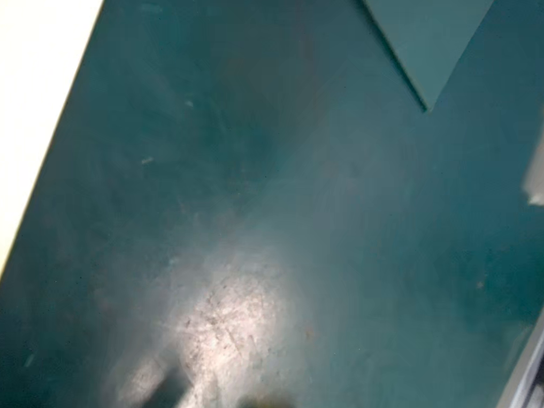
the point at [218, 225] camera range: 5.1 inches
camera range to the point at [421, 58]: 8.1 inches
the point at [19, 8] observed depth: 3.9 inches
the point at [383, 126] distance from lens: 7.3 inches
depth at the point at [337, 209]: 6.5 inches
the point at [44, 133] distance from lens: 3.9 inches
range to the point at [467, 141]: 8.8 inches
